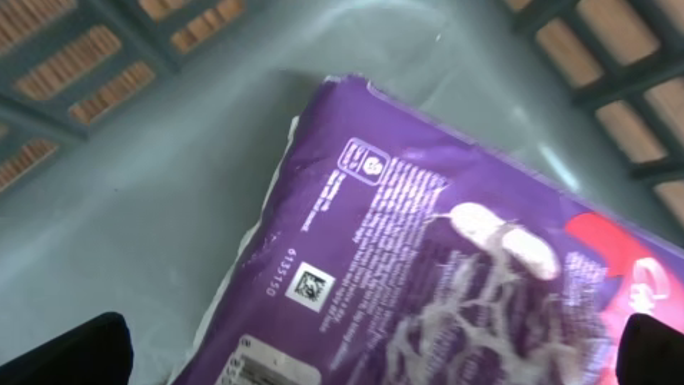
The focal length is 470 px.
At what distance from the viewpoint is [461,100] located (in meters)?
0.184

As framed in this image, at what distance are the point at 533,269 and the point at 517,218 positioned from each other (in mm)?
14

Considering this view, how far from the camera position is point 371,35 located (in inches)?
7.15

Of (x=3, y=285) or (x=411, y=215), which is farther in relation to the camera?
(x=3, y=285)

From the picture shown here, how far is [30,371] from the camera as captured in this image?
0.234 ft

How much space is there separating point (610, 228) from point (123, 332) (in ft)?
0.403

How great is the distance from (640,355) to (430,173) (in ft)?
0.200

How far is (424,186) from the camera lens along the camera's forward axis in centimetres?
12.1

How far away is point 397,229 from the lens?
0.390 ft

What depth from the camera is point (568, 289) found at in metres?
0.121

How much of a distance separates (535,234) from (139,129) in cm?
13.7

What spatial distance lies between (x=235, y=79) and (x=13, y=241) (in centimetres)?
9.5

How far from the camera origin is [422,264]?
11.9 cm

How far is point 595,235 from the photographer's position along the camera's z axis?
12.4 cm

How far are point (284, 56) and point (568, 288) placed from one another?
0.127 meters

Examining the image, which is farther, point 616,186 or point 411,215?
point 616,186

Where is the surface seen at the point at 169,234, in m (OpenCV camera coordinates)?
(-0.062, 0.015, 0.173)

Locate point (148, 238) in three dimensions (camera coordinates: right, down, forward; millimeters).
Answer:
(-70, 16, 172)

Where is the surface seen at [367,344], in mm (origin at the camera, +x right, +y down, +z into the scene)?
(6, 37, 115)

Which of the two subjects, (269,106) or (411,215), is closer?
(411,215)

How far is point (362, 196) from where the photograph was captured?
11.9 cm
